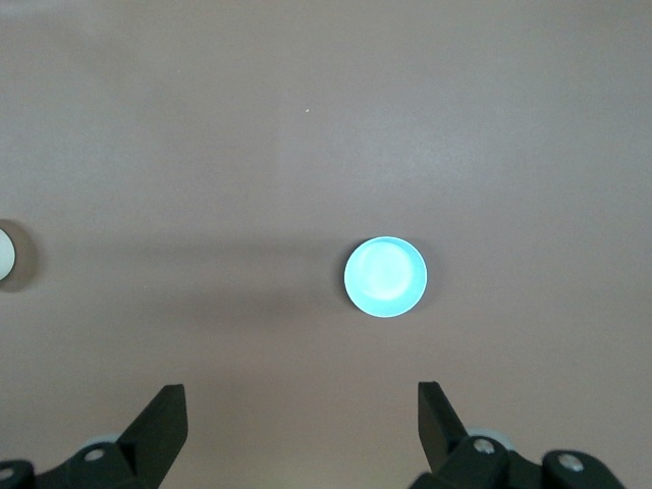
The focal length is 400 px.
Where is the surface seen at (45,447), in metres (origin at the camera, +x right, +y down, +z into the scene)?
(-0.494, 0.352, 0.682)

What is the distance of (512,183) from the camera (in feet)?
1.96

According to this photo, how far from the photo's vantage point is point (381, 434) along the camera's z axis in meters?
0.66

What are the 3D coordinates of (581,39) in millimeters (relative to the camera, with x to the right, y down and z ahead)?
(367, -301, 567)

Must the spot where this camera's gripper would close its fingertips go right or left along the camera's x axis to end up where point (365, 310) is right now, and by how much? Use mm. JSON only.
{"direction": "right", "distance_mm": 67}

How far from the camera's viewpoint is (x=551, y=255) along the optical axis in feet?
2.00

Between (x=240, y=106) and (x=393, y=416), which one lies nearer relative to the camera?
(x=240, y=106)

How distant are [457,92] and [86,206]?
60.6 centimetres

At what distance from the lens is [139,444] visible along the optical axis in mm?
114

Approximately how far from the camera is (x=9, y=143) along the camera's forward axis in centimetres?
61.9

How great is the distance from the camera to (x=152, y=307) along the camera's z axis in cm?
64.5

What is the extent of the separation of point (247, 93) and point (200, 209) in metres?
0.19

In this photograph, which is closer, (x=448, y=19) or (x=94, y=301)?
(x=448, y=19)

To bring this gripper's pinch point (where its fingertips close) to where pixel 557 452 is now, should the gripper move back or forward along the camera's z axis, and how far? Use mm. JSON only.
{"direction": "back", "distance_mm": 65}

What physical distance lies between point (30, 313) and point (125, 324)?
0.16 metres

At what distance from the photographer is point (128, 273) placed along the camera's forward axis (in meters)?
0.64

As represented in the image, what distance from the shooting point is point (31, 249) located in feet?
2.10

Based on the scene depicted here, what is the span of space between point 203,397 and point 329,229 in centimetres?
35.5

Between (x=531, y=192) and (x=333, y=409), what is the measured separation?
0.47 m

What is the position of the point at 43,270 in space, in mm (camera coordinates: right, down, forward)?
(-470, 40, 643)

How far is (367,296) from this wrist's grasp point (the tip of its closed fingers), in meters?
0.45

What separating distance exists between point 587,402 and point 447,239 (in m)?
0.36

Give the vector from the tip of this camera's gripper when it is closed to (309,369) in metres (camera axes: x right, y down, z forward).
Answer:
(-0.021, 0.143, 0.485)

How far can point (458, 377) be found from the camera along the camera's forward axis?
2.106 feet

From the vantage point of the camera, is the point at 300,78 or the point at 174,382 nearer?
the point at 300,78
